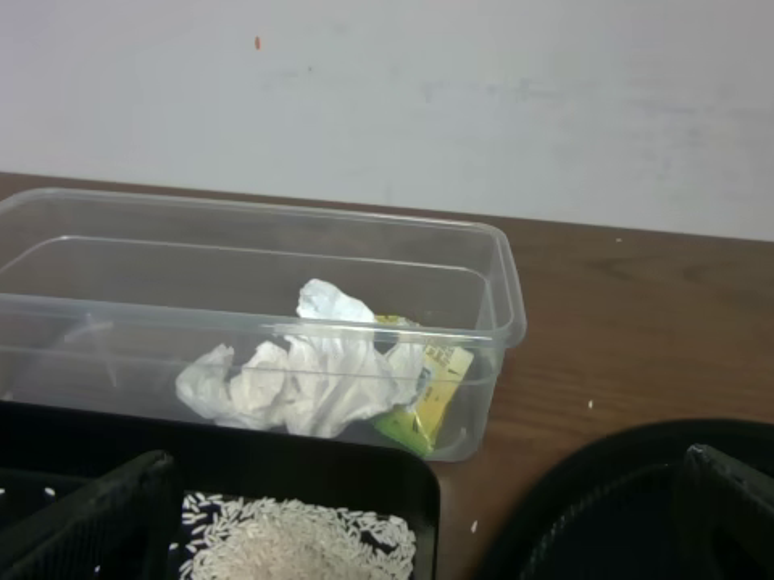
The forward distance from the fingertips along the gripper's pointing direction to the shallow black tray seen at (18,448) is 13.4 cm.
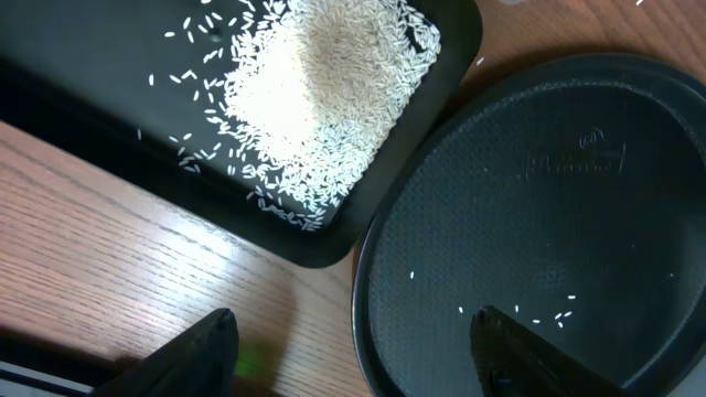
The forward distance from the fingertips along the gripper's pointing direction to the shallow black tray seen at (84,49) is 15.3 cm.
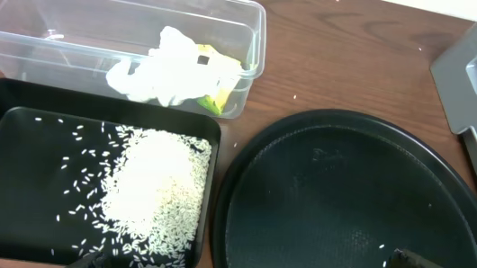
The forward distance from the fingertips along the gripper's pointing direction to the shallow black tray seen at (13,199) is 18.6 cm.
